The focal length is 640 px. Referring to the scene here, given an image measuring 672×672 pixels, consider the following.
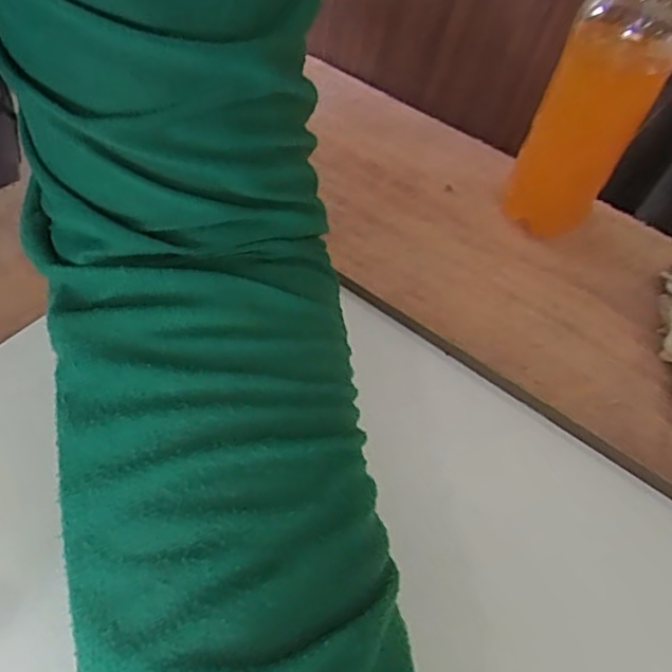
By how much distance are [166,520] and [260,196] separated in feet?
0.343

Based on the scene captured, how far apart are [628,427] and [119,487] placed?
24.9 centimetres

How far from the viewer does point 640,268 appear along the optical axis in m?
0.381

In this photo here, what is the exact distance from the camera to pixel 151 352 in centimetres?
19.0

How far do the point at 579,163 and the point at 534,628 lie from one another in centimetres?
24.4

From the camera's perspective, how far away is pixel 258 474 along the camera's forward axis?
0.176m

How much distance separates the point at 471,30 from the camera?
41.2 centimetres

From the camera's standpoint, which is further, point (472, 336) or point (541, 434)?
point (472, 336)

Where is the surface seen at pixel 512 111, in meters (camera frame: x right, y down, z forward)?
(0.115, -0.149, 0.425)

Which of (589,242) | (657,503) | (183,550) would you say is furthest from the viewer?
(589,242)

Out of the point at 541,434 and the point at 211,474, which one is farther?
the point at 541,434

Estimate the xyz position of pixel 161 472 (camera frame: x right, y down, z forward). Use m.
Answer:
(-0.048, 0.037, 0.173)

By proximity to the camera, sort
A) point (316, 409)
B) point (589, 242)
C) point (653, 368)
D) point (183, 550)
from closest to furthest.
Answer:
1. point (183, 550)
2. point (316, 409)
3. point (653, 368)
4. point (589, 242)

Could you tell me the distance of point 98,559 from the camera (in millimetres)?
174

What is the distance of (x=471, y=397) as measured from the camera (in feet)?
0.976

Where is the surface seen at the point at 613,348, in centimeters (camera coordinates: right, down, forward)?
(14.1, 0.5, 34.8)

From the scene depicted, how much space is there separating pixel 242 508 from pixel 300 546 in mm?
18

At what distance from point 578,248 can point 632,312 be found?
0.051 meters

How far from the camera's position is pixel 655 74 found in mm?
314

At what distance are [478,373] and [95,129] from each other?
0.649ft

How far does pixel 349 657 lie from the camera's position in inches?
6.28

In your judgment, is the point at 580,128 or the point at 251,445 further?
the point at 580,128

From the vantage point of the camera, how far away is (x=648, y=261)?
1.261ft
